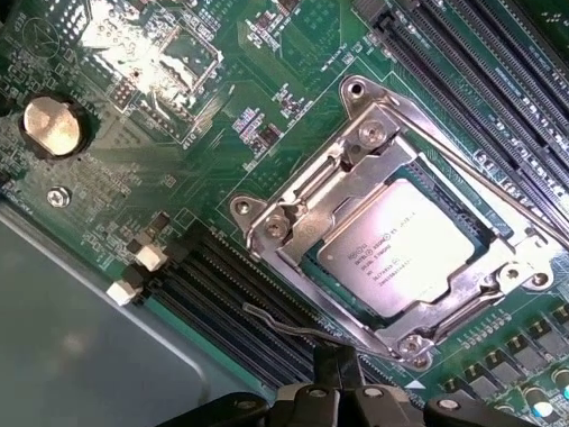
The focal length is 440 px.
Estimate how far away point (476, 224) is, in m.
0.15
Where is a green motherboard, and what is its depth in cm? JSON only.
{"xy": [222, 85], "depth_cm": 14.4}
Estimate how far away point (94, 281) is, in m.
0.17
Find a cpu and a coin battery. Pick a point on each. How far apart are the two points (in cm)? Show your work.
Cpu: pixel (409, 250), depth ≈ 15.2 cm
Coin battery: pixel (53, 127), depth ≈ 14.9 cm
Difference across the image ≈ 12.9 cm
Depth difference = 15.2 − 14.9 = 0.3 cm
Distance = √(difference across the image² + depth difference²) = √(12.9² + 0.3²) = 12.9 cm
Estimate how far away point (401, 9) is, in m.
0.12
